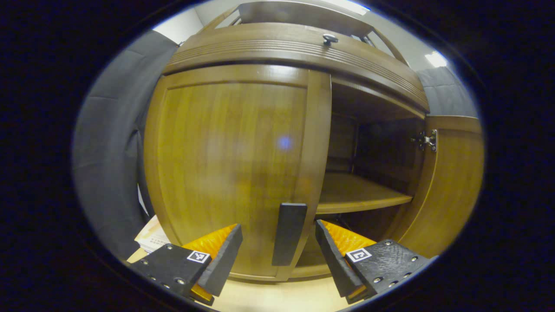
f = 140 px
I need to know: is point (371, 247) nearer the camera than point (335, 235) is?
Yep.
Tell me how far into the scene point (200, 239) sits, measured from the camera. No need to be exact. Use a full sentence.
The range from the camera to point (200, 239) is 9 cm.
Quick one: depth of point (223, 248)? No need to be exact. Use a full sentence.
The camera depth at point (223, 248) is 8 cm.
